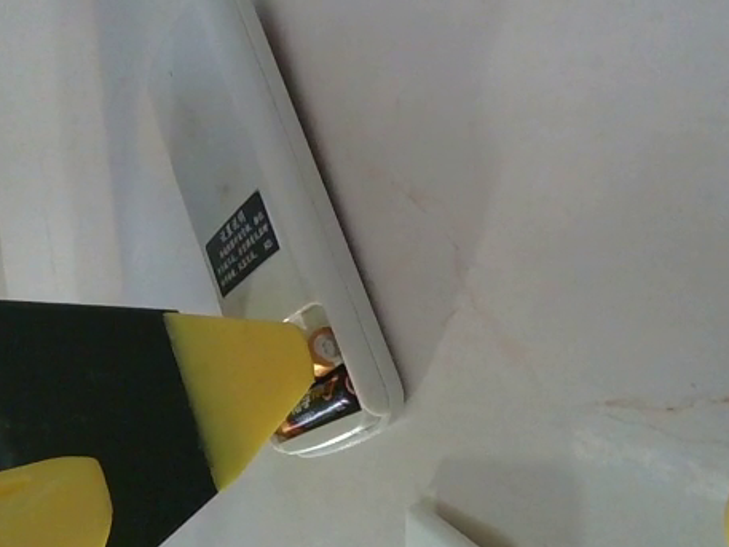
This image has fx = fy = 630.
In camera coordinates, the surface at x=70, y=224 has a depth of 15.8 inches.
Relative to the camera, the surface at x=18, y=214 sits at a depth of 20.9 inches.
The depth of the surface at x=608, y=125 is 4.1 inches.
